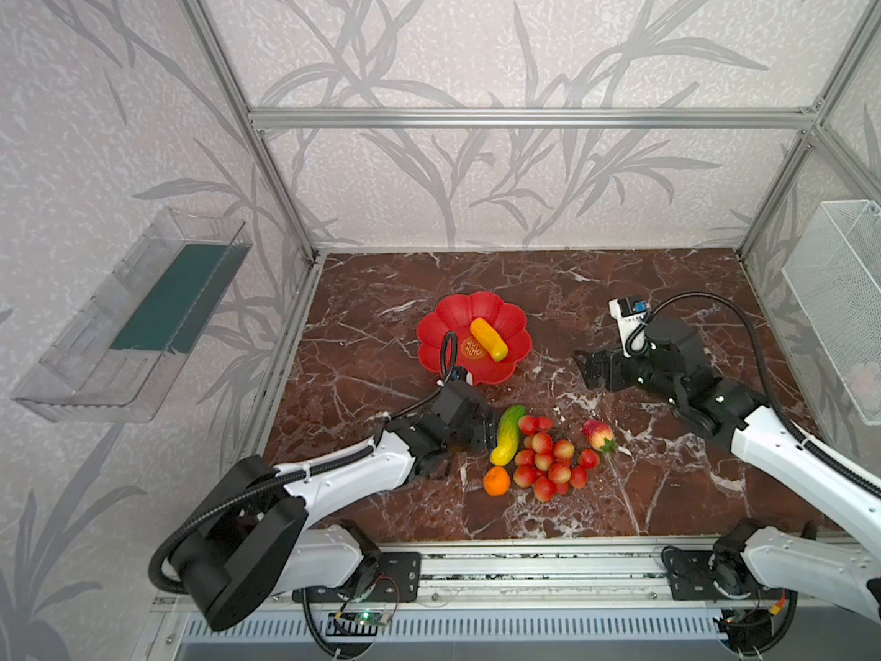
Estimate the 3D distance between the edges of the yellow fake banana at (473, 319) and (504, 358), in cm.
11.9
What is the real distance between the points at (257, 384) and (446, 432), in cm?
60.4
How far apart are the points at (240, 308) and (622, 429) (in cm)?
85.4
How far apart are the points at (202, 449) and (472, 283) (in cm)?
65.5
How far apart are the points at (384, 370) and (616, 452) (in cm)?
51.8
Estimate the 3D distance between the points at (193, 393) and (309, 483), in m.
0.525
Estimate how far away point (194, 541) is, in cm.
43.6
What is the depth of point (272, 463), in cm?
88.1
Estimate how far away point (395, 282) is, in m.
1.172
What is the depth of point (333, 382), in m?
0.990
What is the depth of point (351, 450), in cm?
55.2
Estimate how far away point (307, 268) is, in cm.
126.6
